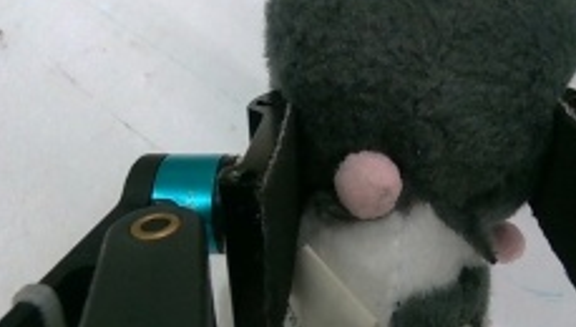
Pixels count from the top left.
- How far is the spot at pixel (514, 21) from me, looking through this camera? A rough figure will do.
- 7 cm
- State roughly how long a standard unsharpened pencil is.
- A standard unsharpened pencil is about 19 centimetres long.
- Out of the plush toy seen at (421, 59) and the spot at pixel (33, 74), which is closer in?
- the plush toy seen at (421, 59)
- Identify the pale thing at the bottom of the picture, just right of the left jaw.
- It is a cream-coloured tag attached to the soft toy.
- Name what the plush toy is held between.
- The black gripper jaws.
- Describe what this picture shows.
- A dark grey plush toy with a pink nose and a white belly is held between black gripper jaws above a whitish surface.
